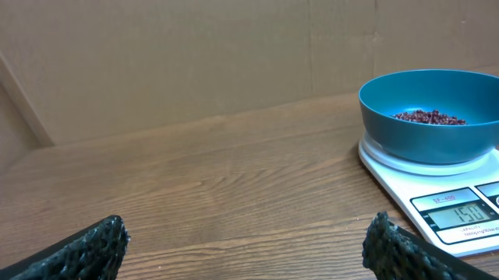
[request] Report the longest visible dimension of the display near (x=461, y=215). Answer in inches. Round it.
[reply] 2 in.
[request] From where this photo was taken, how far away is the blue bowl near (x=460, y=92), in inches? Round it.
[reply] 14 in.
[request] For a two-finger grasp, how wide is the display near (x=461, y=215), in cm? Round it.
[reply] 2 cm.
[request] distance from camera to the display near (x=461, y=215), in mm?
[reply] 251 mm.
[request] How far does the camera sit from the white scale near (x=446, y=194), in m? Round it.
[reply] 0.27 m.
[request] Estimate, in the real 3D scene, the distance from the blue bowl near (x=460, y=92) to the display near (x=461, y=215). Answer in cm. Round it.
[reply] 19 cm.
